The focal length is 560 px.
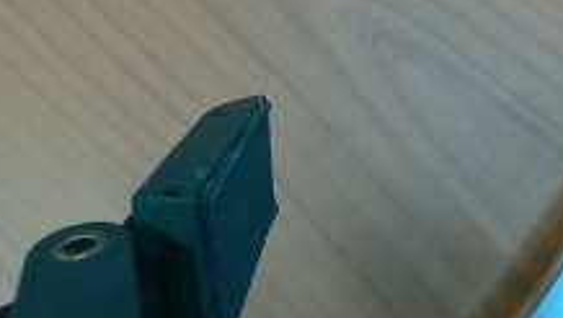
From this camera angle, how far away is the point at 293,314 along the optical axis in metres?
0.13

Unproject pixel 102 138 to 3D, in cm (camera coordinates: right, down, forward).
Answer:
(-4.5, -0.6, 15.5)

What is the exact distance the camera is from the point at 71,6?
0.17 meters

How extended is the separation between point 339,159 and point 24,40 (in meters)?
0.10

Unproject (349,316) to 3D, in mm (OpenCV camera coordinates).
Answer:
(16, 36, 132)

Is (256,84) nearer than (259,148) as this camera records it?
No

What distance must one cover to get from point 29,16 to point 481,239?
0.452ft

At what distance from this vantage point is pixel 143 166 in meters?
0.15

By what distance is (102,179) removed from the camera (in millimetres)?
152

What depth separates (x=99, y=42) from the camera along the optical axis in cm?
16.4

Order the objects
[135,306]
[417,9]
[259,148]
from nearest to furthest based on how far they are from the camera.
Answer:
[135,306], [259,148], [417,9]

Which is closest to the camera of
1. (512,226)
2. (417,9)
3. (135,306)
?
(135,306)

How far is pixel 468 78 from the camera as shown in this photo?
0.14 metres

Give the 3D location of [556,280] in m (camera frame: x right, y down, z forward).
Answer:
(0.062, 0.028, 0.121)

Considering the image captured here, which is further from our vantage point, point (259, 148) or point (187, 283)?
point (259, 148)

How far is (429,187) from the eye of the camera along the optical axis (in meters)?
0.14

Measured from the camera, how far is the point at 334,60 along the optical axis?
0.15 meters

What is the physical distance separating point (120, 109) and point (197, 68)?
2.3 centimetres

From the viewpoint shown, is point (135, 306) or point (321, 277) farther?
point (321, 277)

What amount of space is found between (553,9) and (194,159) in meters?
0.12

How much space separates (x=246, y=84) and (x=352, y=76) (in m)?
0.03

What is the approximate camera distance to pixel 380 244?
13.5 centimetres
